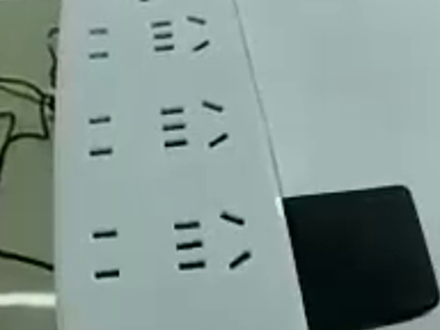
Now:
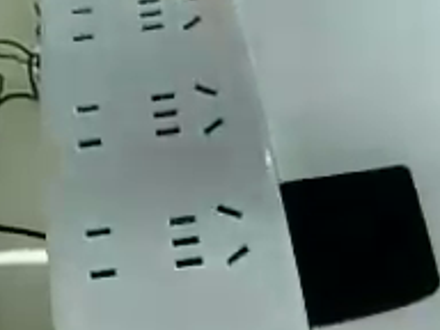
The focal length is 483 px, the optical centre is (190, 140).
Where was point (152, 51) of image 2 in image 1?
[163, 70]
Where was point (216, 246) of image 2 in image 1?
[219, 251]
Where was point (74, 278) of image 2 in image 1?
[78, 279]
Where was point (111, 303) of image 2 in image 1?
[113, 303]
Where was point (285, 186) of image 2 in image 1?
[287, 200]
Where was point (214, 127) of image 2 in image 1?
[219, 141]
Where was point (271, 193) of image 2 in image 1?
[273, 204]
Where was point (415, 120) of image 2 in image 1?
[416, 143]
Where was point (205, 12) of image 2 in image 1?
[214, 37]
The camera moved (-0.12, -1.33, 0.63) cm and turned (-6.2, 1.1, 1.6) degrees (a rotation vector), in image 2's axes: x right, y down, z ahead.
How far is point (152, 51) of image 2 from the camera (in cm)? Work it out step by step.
In image 1: (163, 70)
Lens distortion: small
Without the rotation = (163, 70) rotated by (6.2, -1.1, -1.6) degrees = (150, 16)
Parallax in y = 16 - 51 = -35 px
Pixels from centre = 16 - 140 = -124 px
Depth = (focal length * move down - pixels from centre * move ahead) / parallax = (483 * (-1.33) - (-124) * 0.63) / (-35) = (-642.39 - (-78.12)) / (-35) = -564.27 / (-35) = 16.1 cm
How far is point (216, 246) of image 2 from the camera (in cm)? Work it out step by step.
In image 1: (219, 251)
Lens distortion: small
Without the rotation = (219, 251) rotated by (6.2, -1.1, -1.6) degrees = (212, 196)
Parallax in y = 196 - 246 = -50 px
Pixels from centre = 196 - 140 = 56 px
Depth = (focal length * move down - pixels from centre * move ahead) / parallax = (483 * (-1.33) - 56 * 0.63) / (-50) = (-642.39 - 35.28) / (-50) = -677.67 / (-50) = 13.6 cm
